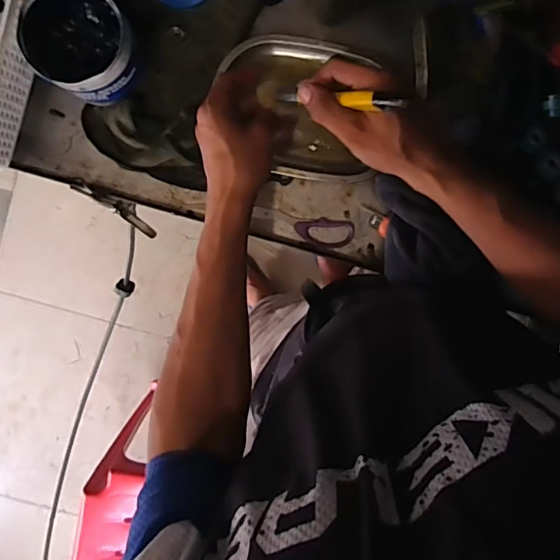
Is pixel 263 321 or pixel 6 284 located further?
pixel 6 284

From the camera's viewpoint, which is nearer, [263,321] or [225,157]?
[225,157]

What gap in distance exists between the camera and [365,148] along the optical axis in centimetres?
40.3

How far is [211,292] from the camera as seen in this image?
0.439 meters

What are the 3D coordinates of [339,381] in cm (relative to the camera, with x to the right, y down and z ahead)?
(4.7, 7.4, 37.6)

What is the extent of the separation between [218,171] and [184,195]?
15.9cm

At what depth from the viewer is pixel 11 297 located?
152.5 centimetres

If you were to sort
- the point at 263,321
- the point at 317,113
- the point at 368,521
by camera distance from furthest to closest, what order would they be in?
the point at 263,321
the point at 317,113
the point at 368,521

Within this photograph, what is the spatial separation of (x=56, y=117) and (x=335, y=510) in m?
0.522

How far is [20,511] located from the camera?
1673 mm

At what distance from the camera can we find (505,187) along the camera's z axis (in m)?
0.517

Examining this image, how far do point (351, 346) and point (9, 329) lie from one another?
4.591 ft

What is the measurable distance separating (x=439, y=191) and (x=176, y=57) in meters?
0.352

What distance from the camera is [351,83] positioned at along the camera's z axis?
15.46 inches

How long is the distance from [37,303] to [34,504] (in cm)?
63.4

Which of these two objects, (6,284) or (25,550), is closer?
(6,284)

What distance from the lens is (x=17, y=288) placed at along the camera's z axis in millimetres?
1512

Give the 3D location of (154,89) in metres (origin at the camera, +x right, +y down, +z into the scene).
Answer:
(-0.146, -0.227, 0.564)

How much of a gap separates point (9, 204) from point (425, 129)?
4.404ft

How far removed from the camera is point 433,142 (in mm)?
546

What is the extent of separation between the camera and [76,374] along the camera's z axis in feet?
5.019

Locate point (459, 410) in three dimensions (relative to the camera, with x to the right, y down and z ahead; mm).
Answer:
(103, 73, 280)

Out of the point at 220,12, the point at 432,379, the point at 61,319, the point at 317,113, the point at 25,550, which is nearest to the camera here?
the point at 432,379
